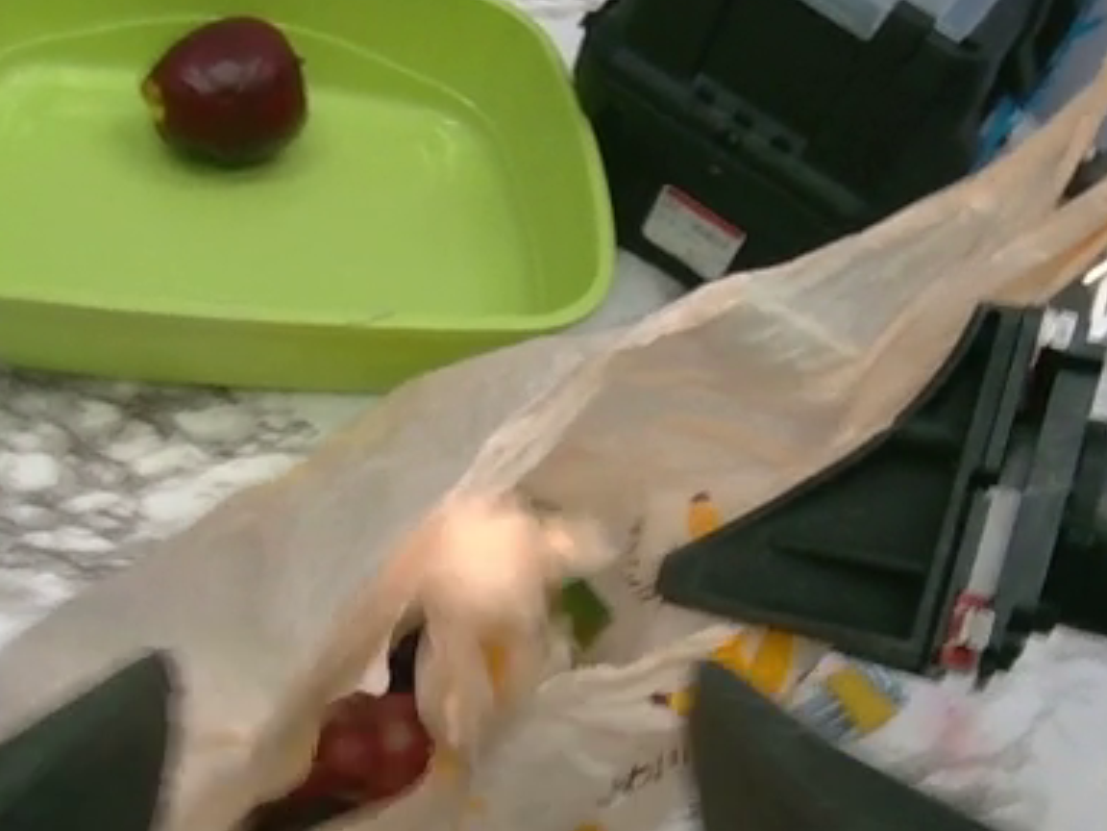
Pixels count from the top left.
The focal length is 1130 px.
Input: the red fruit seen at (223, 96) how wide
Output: Looks like 3.3 inches.
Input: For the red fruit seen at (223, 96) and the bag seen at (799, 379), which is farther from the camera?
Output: Probably the red fruit.
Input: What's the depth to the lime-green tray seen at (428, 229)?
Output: The lime-green tray seen at (428, 229) sits about 26.2 inches away.
